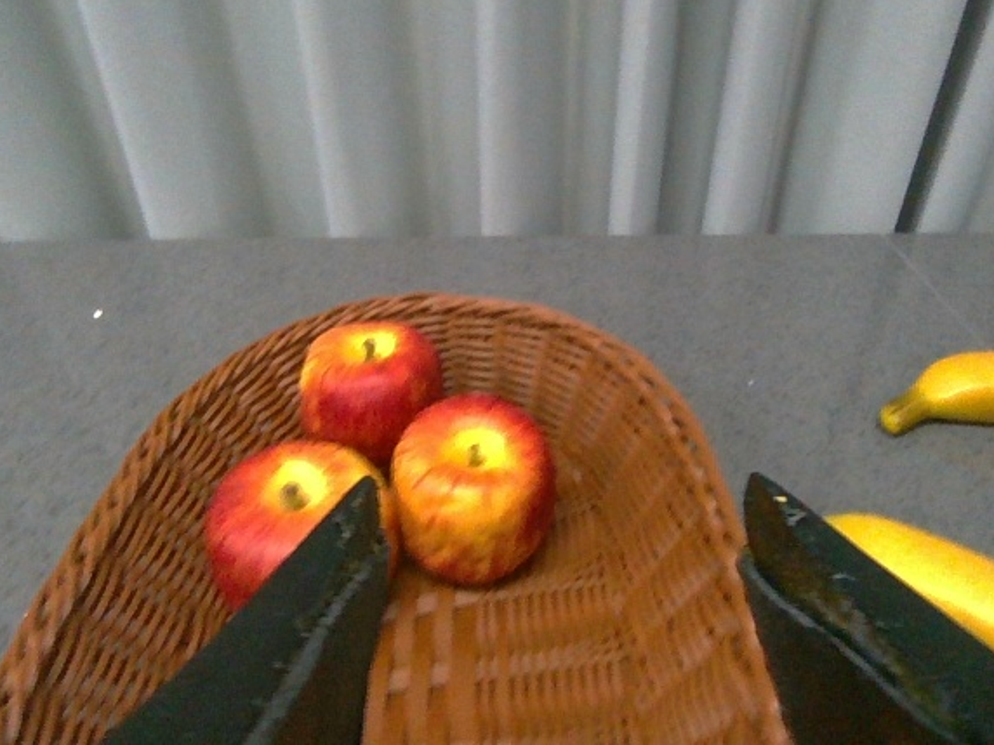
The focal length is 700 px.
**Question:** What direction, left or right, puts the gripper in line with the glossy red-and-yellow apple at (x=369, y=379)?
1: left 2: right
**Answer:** 1

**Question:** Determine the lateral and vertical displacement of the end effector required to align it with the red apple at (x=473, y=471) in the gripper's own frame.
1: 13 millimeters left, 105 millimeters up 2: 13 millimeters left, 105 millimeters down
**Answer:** 2

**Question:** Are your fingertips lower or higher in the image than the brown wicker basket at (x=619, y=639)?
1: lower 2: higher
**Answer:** 2

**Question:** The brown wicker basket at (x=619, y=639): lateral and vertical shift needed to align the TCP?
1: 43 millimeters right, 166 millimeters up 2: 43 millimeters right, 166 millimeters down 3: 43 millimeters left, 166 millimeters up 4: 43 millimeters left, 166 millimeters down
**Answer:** 2

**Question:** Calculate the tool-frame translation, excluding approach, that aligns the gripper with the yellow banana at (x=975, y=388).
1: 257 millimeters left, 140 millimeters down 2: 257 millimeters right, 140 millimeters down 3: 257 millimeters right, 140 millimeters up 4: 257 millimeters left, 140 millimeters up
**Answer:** 2

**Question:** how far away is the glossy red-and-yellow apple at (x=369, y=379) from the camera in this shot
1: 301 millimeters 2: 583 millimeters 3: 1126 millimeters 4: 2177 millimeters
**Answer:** 1

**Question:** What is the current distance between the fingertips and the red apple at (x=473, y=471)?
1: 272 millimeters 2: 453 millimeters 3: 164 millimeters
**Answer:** 3

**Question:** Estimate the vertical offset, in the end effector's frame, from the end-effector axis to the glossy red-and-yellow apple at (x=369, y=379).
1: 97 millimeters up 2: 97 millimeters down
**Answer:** 2

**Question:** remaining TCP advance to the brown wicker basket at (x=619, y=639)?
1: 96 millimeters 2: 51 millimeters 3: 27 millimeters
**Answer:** 1

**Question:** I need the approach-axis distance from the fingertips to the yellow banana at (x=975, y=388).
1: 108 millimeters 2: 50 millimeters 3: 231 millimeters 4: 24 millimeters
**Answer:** 3

